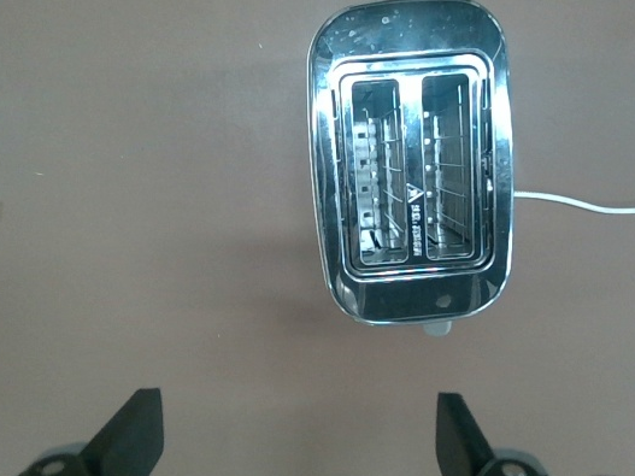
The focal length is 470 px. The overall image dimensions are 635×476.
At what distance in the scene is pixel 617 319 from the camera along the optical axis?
55.7 cm

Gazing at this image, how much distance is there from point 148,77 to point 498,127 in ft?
1.244

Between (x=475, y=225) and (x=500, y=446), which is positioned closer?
(x=475, y=225)

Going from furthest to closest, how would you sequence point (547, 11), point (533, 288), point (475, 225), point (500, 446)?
1. point (500, 446)
2. point (533, 288)
3. point (547, 11)
4. point (475, 225)

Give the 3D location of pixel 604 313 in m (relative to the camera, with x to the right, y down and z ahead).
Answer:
(0.352, 0.093, 0.557)

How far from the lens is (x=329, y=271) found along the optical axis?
37.0 cm

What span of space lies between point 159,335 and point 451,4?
1.558 ft

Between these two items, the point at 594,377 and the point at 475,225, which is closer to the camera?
the point at 475,225

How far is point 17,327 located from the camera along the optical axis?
57.5cm

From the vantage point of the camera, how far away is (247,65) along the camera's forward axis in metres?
0.516

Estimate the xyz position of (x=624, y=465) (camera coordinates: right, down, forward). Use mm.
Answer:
(402, 298, 593)

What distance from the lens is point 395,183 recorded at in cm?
39.6

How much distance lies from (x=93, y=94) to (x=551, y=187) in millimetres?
532

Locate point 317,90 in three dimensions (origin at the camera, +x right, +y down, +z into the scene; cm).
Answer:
(0.0, -11.0, 34.8)

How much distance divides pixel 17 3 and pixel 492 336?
66.0 cm

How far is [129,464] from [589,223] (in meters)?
0.559

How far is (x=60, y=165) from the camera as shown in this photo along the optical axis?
539 millimetres

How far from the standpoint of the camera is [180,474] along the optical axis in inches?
23.92

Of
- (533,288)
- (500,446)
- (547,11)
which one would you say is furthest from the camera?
(500,446)

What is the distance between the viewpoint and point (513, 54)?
506 millimetres

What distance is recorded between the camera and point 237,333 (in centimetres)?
57.1

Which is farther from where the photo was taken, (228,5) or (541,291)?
(541,291)

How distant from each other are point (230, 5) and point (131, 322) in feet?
1.259
